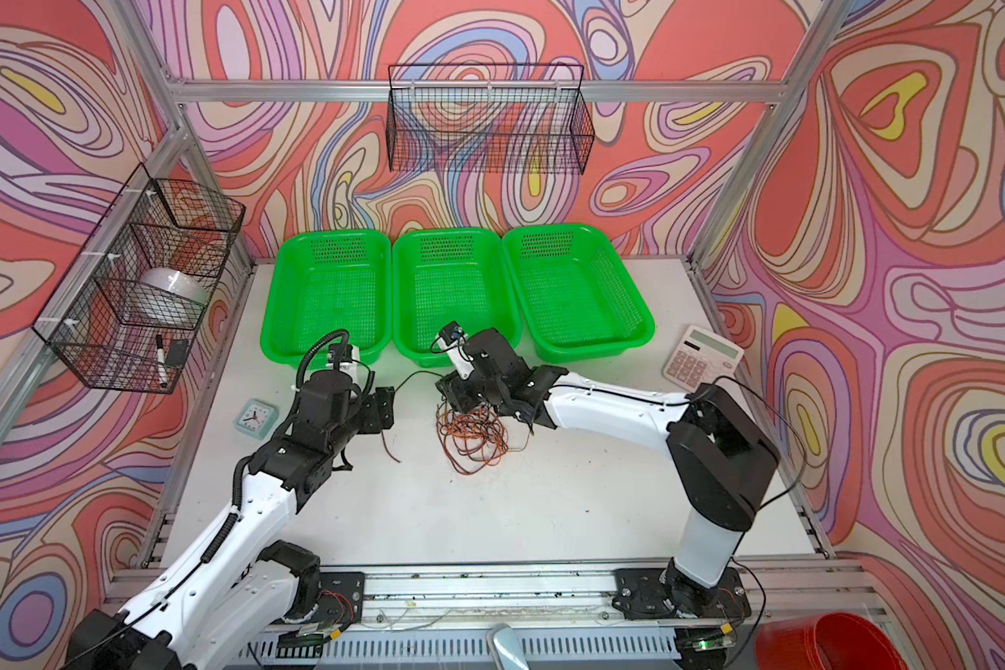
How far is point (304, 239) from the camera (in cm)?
115.5
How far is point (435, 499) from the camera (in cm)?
84.8
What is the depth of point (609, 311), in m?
1.116
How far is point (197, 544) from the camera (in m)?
0.472
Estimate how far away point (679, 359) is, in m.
1.029
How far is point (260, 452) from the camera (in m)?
0.575
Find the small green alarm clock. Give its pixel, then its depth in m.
(255, 418), 0.919 m
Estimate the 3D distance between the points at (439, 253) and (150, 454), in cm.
74.4
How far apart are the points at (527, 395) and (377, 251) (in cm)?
66.4
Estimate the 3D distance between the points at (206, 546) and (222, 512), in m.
0.040
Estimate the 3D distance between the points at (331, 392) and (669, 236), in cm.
102.2
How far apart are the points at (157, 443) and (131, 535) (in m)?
0.155
